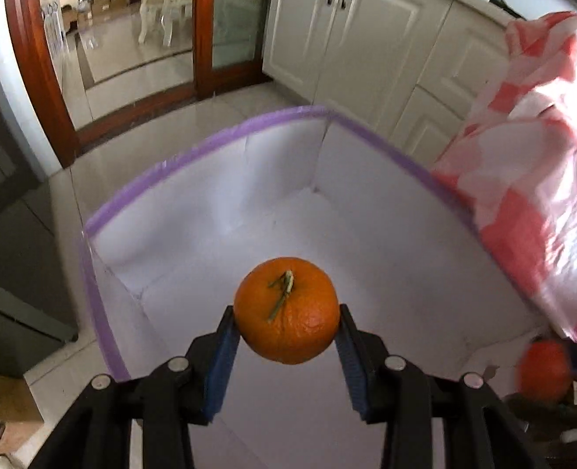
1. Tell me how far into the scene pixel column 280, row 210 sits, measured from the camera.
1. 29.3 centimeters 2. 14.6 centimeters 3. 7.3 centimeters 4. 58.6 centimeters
1.
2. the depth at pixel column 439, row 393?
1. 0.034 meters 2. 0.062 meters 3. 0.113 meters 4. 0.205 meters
2.
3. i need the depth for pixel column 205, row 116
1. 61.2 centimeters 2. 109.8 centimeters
2.
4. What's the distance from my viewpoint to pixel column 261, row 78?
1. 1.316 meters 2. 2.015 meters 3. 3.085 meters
1.
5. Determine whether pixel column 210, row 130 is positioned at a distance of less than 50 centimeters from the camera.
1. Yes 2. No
2.
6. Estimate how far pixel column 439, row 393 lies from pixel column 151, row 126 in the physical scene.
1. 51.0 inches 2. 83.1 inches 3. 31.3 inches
1.
